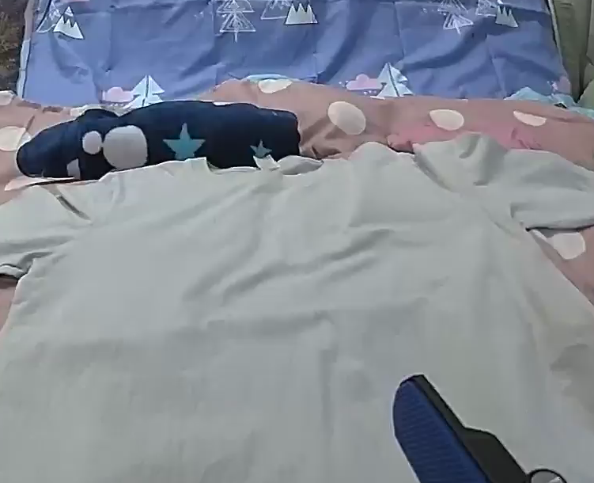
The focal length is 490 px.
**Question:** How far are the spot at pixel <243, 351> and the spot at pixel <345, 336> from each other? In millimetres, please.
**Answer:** about 71 millimetres

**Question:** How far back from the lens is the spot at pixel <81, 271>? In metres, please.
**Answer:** about 0.375 metres

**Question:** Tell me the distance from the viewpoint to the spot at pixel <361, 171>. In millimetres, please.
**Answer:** about 541 millimetres

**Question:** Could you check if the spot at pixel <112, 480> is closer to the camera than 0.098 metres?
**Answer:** no

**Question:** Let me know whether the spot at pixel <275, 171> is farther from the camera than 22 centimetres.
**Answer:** yes

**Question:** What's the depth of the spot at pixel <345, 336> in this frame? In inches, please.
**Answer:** about 13.2 inches

